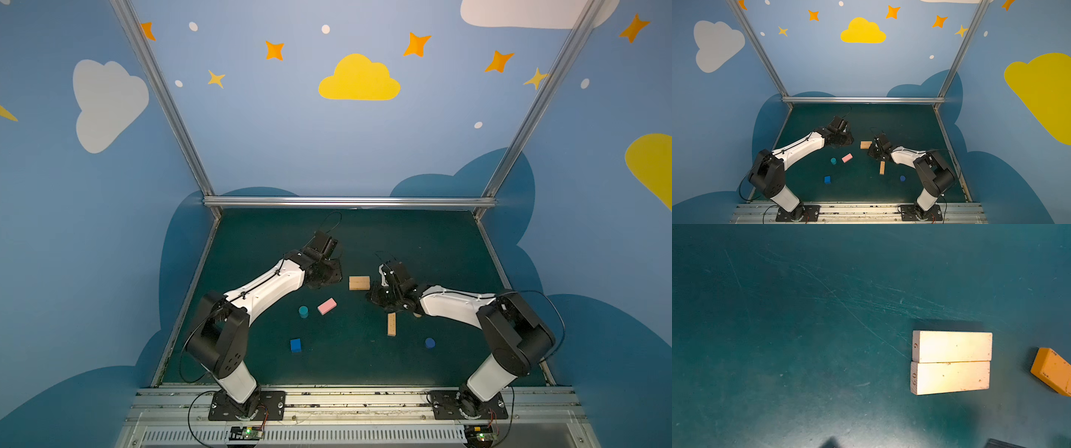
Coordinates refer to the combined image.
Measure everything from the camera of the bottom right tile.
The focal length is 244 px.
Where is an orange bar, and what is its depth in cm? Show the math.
Position in the image: (1054, 371)
Edge pixels: (1044, 383), (1062, 358)
Apparent size = sqrt((1062 - 1044)^2 + (383 - 358)^2) = 31 px
Physical size: about 3.3 cm
Depth = focal length * physical size / apparent size = 244 * 3.3 / 31 = 26.0 cm
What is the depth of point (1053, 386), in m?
0.27
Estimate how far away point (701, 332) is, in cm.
15.4
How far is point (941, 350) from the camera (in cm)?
20.5
